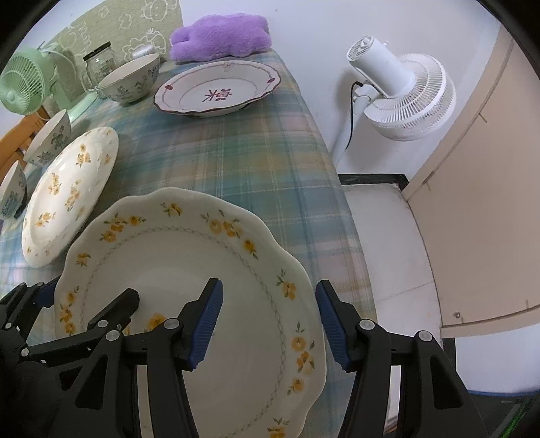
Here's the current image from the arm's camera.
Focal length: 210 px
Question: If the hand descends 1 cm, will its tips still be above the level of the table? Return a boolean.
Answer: True.

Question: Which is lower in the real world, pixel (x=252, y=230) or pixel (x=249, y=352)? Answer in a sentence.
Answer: It's pixel (x=249, y=352).

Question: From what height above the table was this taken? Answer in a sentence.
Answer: The camera is at 15.4 cm.

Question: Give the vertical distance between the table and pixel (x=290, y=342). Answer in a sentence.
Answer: Its height is 3.0 cm.

